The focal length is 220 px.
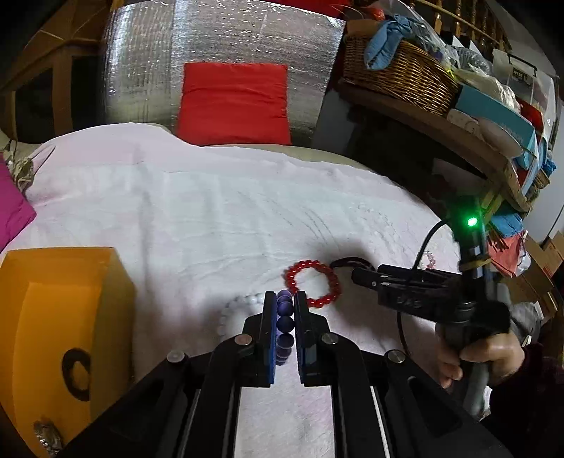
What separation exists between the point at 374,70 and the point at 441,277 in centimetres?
66.8

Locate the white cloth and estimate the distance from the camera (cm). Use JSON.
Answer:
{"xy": [212, 218], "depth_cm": 28.5}

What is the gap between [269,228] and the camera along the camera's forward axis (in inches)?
11.46

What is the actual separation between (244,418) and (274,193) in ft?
1.056

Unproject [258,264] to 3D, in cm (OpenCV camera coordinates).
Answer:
(-2.6, 2.4, 24.0)

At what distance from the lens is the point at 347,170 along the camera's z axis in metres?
0.517

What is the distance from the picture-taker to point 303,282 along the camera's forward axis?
0.759 ft

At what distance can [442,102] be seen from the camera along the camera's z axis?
1.501 ft

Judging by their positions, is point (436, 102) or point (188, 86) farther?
point (188, 86)

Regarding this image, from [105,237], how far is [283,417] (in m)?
0.294

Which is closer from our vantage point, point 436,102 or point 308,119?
point 436,102

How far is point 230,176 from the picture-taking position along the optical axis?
1.265ft

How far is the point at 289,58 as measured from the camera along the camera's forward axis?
2.140 feet

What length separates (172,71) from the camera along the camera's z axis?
570 millimetres

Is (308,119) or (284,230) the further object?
(308,119)

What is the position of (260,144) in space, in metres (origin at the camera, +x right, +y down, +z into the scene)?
(-0.068, -0.314, 0.644)

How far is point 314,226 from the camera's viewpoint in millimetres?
313

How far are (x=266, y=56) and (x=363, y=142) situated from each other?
25.76 inches

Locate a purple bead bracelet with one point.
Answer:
(284, 319)
